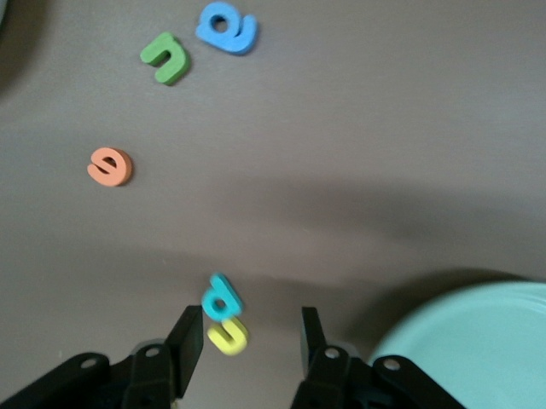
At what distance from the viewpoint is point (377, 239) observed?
0.225 m

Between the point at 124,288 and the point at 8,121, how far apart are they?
0.464ft

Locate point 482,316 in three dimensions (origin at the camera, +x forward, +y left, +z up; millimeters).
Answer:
(224, -142, -76)

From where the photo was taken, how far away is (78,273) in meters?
0.246

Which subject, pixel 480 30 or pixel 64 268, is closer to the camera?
pixel 480 30

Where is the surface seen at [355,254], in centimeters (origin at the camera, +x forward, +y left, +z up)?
(22.8, -5.5, -3.4)

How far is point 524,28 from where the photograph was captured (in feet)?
0.635

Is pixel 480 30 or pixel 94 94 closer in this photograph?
pixel 480 30

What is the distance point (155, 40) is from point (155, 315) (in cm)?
19.2

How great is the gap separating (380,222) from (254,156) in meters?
0.095

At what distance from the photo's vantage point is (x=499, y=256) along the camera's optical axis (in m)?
0.221

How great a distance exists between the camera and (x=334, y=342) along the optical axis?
0.797 ft

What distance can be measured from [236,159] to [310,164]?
4.9 cm

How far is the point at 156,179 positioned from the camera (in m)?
0.227

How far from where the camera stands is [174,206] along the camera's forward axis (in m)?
0.230

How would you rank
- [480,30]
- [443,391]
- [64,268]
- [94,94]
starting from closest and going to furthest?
[443,391], [480,30], [94,94], [64,268]

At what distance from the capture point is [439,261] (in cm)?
22.5
